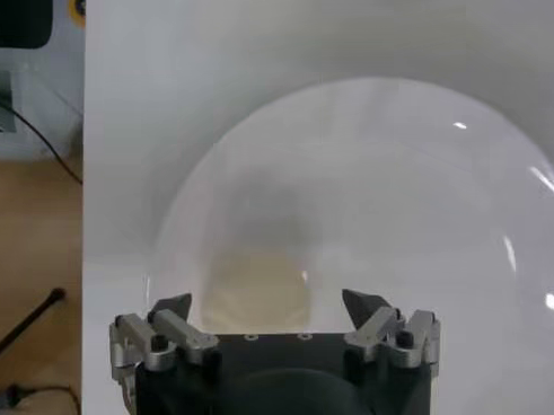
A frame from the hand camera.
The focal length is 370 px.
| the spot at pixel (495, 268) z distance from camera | 28.1 centimetres. |
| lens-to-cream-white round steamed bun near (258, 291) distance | 26.8 centimetres. |
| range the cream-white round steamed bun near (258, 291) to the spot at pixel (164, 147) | 12.5 centimetres. |
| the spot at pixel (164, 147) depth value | 26.6 centimetres. |
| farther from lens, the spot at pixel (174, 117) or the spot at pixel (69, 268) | The spot at pixel (69, 268). |
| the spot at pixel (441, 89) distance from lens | 24.9 centimetres. |
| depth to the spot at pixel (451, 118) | 25.8 centimetres. |
